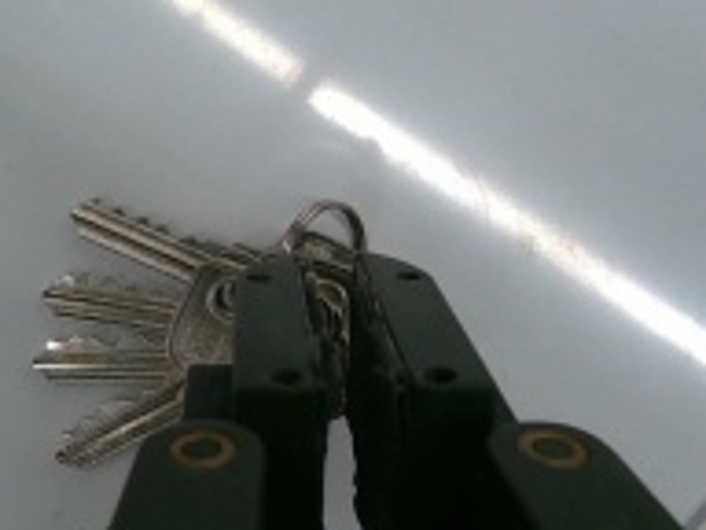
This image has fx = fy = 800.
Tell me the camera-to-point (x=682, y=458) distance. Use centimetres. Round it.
14 centimeters.
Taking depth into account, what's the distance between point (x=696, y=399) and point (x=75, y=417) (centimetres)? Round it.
10 centimeters.
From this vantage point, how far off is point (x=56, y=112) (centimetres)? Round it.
13 centimeters.
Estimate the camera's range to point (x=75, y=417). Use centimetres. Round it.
13 centimeters.
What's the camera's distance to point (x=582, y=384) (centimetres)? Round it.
14 centimeters.
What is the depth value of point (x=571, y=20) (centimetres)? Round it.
14 centimeters.
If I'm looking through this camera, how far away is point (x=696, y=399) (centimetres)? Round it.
14 centimeters.
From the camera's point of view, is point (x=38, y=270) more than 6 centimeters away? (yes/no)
Yes.
